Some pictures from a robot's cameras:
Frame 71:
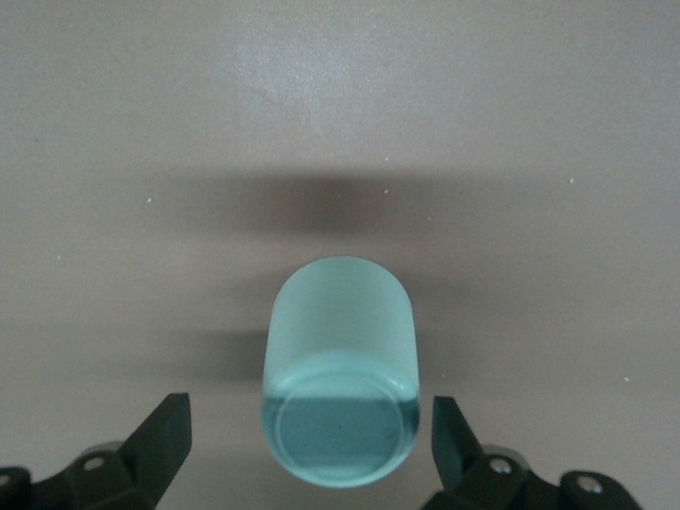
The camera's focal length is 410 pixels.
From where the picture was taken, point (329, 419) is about 14 cm away.
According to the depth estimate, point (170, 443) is 13 cm from the camera.
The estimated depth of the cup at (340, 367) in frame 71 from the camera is 13 cm.
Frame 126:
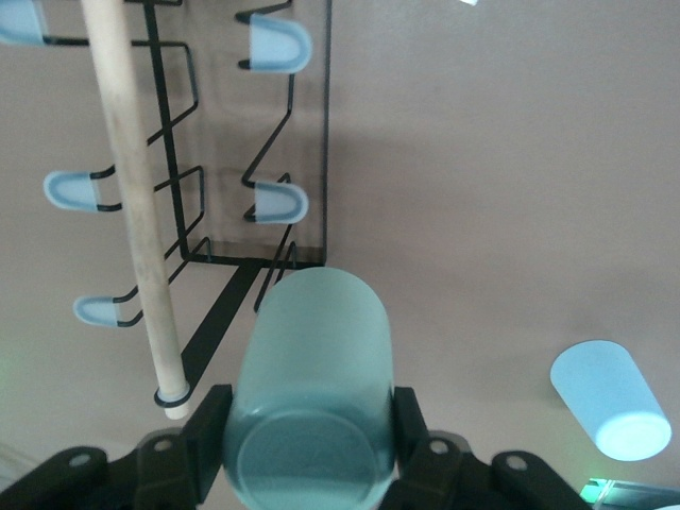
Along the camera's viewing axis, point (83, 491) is 10 cm out.
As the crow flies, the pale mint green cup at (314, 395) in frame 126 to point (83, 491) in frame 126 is 6 cm.
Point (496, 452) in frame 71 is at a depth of 24 cm.
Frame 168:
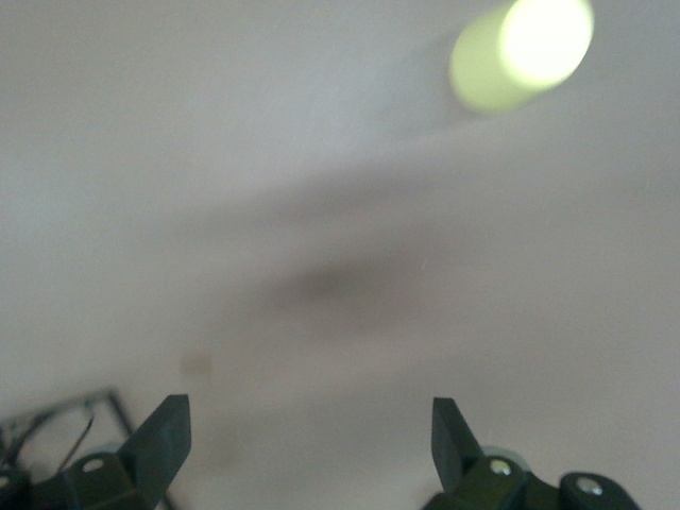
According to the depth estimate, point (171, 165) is 35 cm from the camera.
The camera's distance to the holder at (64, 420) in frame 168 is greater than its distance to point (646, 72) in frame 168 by 7 cm.
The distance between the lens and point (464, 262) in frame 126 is 36 cm.
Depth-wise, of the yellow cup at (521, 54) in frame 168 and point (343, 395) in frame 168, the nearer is the yellow cup at (521, 54) in frame 168.
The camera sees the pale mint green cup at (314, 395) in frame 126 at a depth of 12 cm.
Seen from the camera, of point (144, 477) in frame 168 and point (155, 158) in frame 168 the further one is point (155, 158) in frame 168.
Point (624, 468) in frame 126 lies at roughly 46 cm from the camera.
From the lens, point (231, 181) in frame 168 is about 35 cm away.
